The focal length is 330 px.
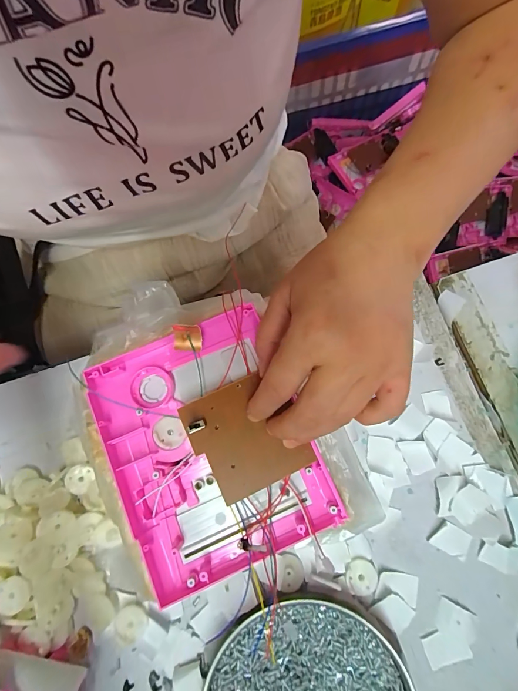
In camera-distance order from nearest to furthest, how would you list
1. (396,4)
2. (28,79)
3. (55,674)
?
(28,79), (55,674), (396,4)

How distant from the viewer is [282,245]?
1.275ft

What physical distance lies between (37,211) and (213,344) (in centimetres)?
13.8

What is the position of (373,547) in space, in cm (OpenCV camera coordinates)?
(8.5, 15.1, 25.0)

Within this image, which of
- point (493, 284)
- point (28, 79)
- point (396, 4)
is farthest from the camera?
point (396, 4)

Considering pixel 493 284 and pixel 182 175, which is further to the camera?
pixel 493 284

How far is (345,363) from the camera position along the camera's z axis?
17.5cm

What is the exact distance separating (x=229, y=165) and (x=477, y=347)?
238mm

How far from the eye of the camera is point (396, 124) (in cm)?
82.1

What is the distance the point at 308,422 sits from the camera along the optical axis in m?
0.18

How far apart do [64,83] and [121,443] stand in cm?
21.1

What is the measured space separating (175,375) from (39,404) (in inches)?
4.91

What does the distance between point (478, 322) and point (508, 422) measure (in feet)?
0.27

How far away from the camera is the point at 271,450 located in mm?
229

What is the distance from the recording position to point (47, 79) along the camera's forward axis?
16.3cm

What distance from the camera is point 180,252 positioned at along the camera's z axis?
0.34m

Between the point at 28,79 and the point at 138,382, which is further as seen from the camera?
the point at 138,382

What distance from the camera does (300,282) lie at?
0.649ft

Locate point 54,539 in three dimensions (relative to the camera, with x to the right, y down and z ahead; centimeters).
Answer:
(-14.9, 14.1, 24.3)

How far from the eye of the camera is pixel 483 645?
0.23 m

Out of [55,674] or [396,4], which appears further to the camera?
[396,4]

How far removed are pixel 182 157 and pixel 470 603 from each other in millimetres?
364

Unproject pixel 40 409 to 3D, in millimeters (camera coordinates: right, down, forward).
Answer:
(-183, 53, 279)
